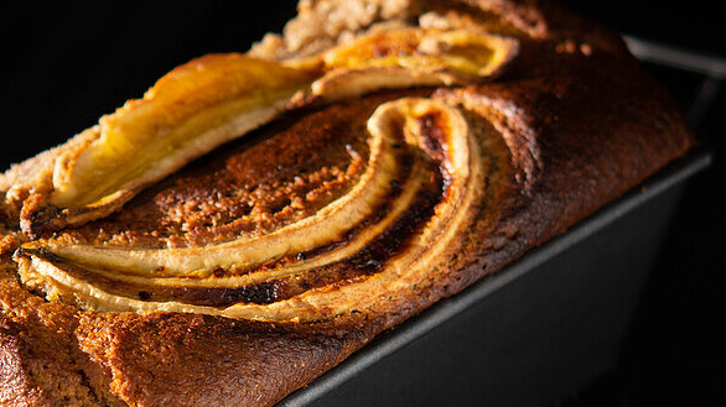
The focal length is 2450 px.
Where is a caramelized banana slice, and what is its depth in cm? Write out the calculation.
Position in the image: (238, 110)
Opposite edges: (26, 201), (504, 37)
Apparent size = sqrt((504 - 26)^2 + (201 - 37)^2) = 505 px
Physical size: about 15.8 cm
Depth = focal length * physical size / apparent size = 2450 * 15.8 / 505 = 76.7 cm
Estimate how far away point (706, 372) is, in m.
0.861
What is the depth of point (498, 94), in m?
0.775
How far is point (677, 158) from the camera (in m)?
0.781
